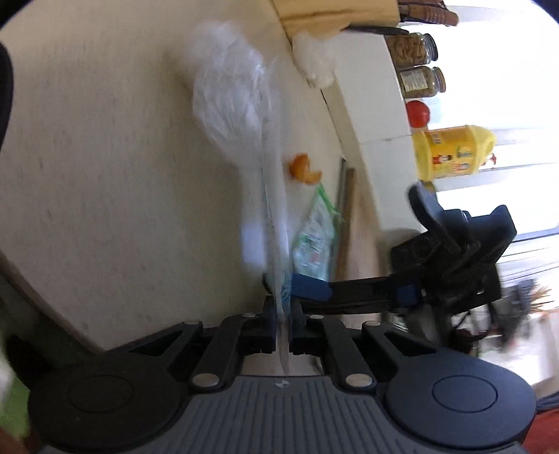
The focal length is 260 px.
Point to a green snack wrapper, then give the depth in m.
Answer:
[314,238], 0.283 m

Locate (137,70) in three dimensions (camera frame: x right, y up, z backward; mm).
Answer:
(-70, 84, -92)

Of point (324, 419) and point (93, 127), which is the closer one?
point (324, 419)

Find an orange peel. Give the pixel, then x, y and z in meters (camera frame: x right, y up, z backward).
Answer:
(303, 169), at (0.023, 0.074, -0.259)

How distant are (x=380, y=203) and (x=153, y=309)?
68.7cm

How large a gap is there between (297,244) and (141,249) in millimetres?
163

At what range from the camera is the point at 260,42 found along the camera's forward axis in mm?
234

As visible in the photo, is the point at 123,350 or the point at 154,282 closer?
the point at 123,350

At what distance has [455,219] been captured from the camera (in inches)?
4.77

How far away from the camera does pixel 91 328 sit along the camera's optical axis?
6.8 centimetres

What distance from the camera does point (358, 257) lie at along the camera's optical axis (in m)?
0.409

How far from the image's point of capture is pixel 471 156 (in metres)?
0.501

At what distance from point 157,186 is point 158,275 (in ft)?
0.127

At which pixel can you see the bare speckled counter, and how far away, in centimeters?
[104,140], 7.9 centimeters

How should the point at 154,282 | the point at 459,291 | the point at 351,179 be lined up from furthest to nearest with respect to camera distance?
the point at 351,179
the point at 459,291
the point at 154,282

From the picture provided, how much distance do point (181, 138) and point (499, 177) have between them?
0.925 m

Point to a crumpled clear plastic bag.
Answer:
[230,101]

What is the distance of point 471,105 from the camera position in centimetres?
52.3

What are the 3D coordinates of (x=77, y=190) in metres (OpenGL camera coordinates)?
(-0.071, 0.018, -0.069)

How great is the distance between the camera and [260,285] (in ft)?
0.561

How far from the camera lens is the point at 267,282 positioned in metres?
0.173
